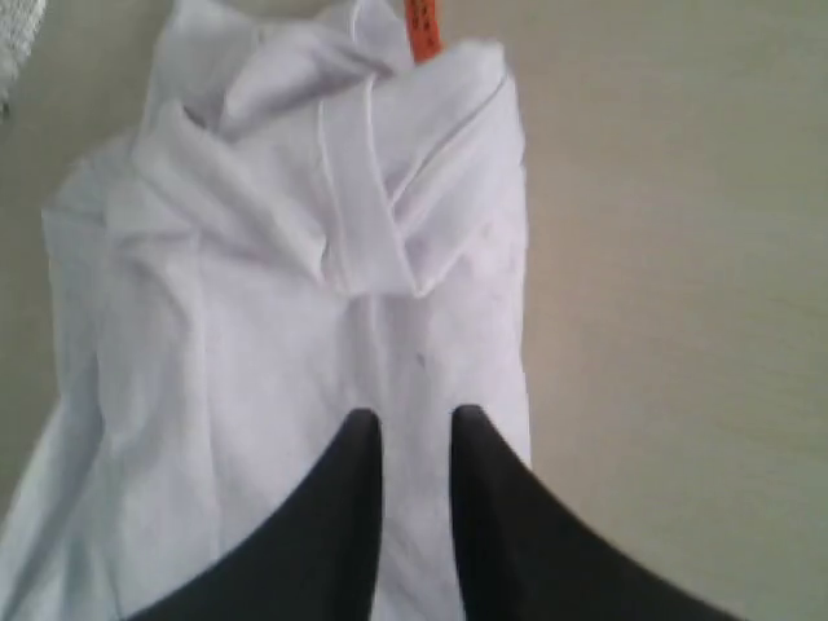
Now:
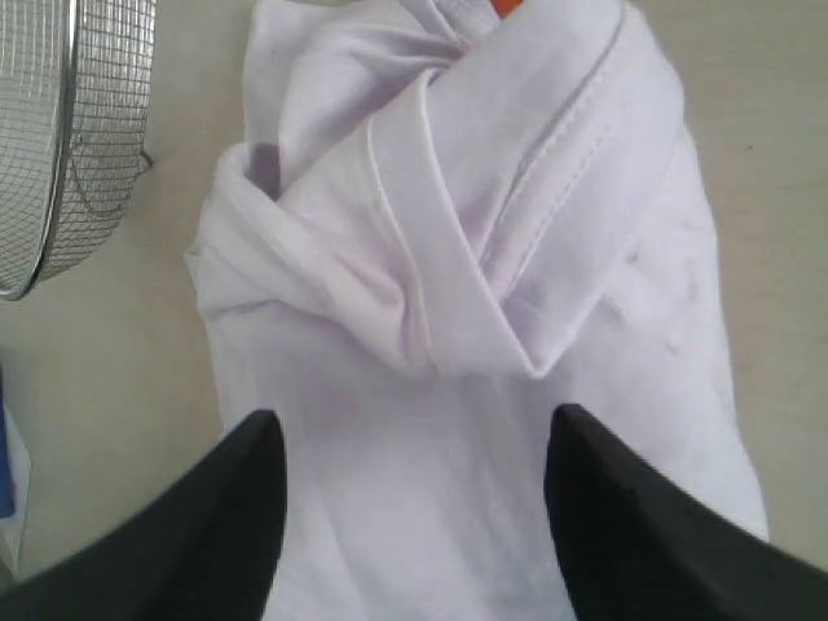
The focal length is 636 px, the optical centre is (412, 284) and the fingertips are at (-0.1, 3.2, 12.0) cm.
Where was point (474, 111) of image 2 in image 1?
[403, 113]
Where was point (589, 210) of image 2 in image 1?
[463, 194]
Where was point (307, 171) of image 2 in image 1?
[257, 132]
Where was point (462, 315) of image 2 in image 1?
[374, 247]
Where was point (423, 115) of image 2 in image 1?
[367, 108]
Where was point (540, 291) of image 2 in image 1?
[424, 244]
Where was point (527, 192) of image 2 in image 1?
[430, 173]
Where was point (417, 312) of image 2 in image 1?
[337, 244]
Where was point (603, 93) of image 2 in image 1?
[487, 120]
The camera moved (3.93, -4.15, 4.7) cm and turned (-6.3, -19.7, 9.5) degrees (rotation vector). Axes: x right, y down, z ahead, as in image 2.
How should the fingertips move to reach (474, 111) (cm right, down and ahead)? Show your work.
Same point in image 1: (403, 113)
Lens distortion: small
With the camera's turn undone = (403, 113) rotated by (6.3, 19.7, -9.5) degrees = (595, 9)
Shift in x = 595 - 474 = 121 px
Pixels from centre = 595 - 412 = 183 px
Depth = (focal length · move right - pixels from centre · move ahead) / shift = (636 · 3.93 - 183 · 4.7) / 121 = (2499.48 - 860.1) / 121 = 1639.38 / 121 = 13.5 cm
Right of the camera = (x - centre x) · depth / focal length = (474 - 412) · 13.5 / 636 = 1.3 cm
Down from the camera = (y - centre y) · depth / focal length = (111 - 284) · 13.5 / 636 = -3.7 cm
Offset = (right, down, depth) - fingertips = (1.3, -3.7, 13.5) - (-0.1, 3.2, 12.0) = (1.4, -6.9, 1.5) cm
Between the fingers? no
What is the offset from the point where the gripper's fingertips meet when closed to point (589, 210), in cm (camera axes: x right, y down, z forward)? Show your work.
Same point in image 1: (463, 194)
Lens distortion: small
With the camera's turn undone = (463, 194) rotated by (6.3, 19.7, -9.5) degrees = (678, 82)
Shift in y = 82 - 210 = -128 px
Pixels from centre = 82 - 284 = -202 px
Depth = (focal length · move down - pixels from centre · move ahead) / shift = (636 · (-4.15) - (-202) · 4.7) / (-128) = (-2639.4 - (-949.4)) / (-128) = -1690 / (-128) = 13.2 cm
Right of the camera = (x - centre x) · depth / focal length = (589 - 412) · 13.2 / 636 = 3.7 cm
Down from the camera = (y - centre y) · depth / focal length = (210 - 284) · 13.2 / 636 = -1.5 cm
Offset = (right, down, depth) - fingertips = (3.7, -1.5, 13.2) - (-0.1, 3.2, 12.0) = (3.8, -4.7, 1.2) cm
Between the fingers? no
